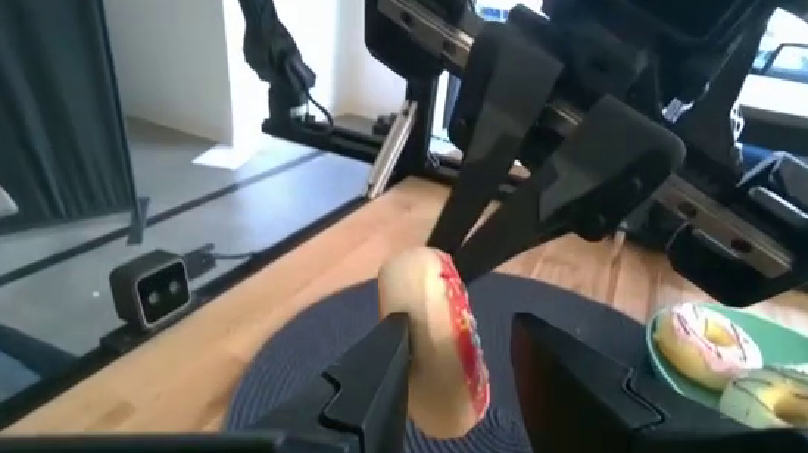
Right now, the yellow-and-white donut at [702, 343] is 349 mm from the gripper tips.
